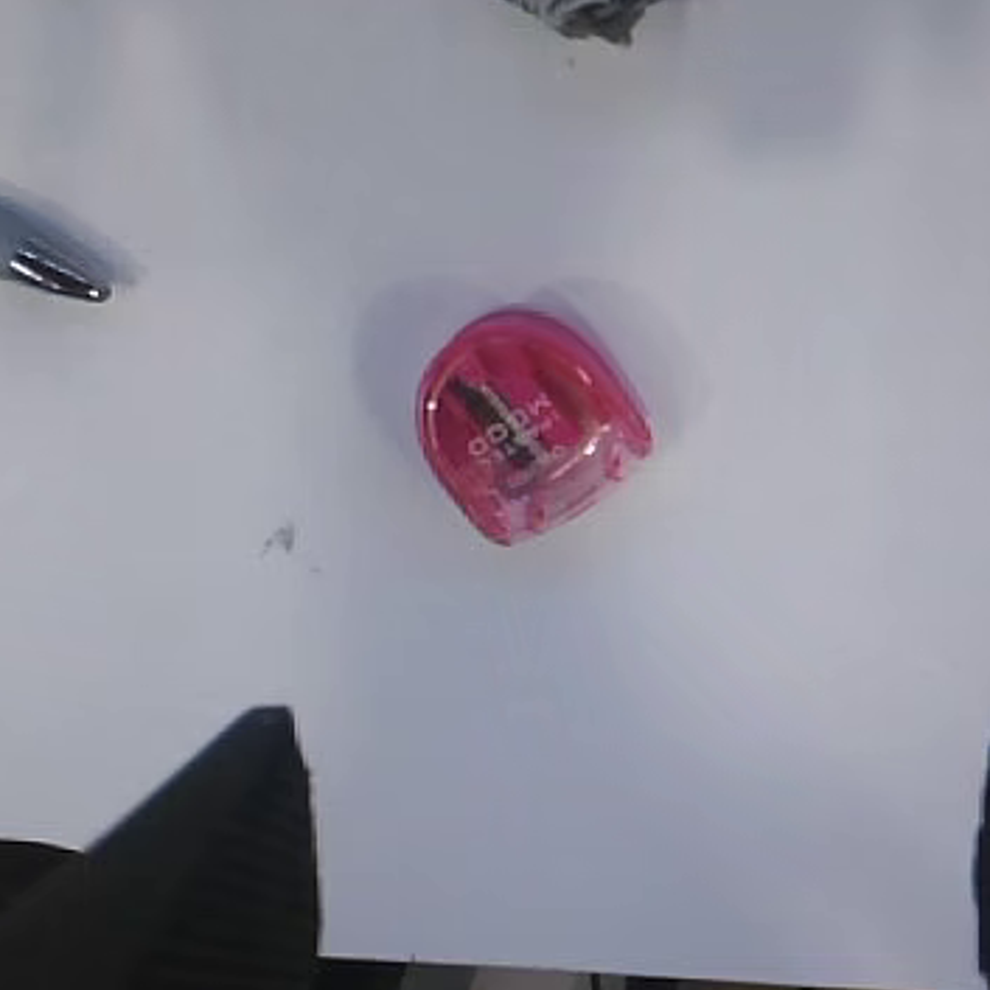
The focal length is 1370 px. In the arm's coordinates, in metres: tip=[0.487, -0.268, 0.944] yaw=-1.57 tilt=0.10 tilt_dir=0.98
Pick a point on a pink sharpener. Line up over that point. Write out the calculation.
Pink sharpener: at (528, 422)
Spot straight below the gripper: (686, 301)
Gap right in the picture ≈ -0.028 m
Gap up in the picture ≈ -0.019 m
Picture right, in the arm's axes = (cos(yaw), sin(yaw)) = (cos(-1.57), sin(-1.57)) = (0.001, -1.000)
Picture up, in the arm's axes = (-sin(yaw), cos(yaw)) = (1.000, 0.001)
Move = gap right * picture right + gap up * picture up = -0.028 * (0.001, -1.000) + (-0.019) * (1.000, 0.001) = (-0.019, 0.028) m
Goal = tip + move = (0.487, -0.268) + (-0.019, 0.028) = (0.468, -0.240) m
Length of the move = sqrt((-0.019)^2 + 0.028^2) = 0.034 m
Lined up already (within 0.02 m)? 0.034 >= 0.02, so no
